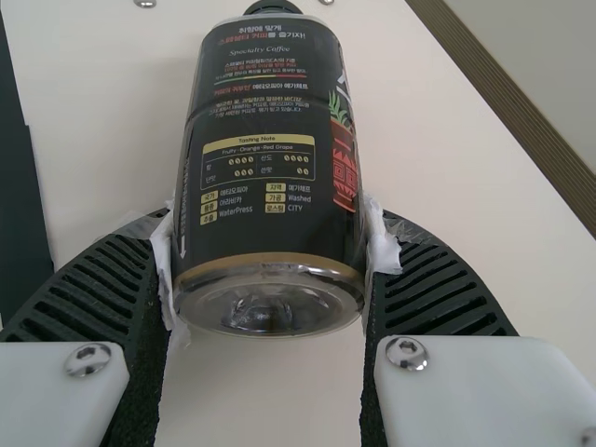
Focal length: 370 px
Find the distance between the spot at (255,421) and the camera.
137 millimeters
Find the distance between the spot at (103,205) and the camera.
159 millimeters
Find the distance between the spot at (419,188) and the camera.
215 millimeters
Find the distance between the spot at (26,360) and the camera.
62 millimeters
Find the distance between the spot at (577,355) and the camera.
193 millimeters
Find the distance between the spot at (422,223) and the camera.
203 millimeters
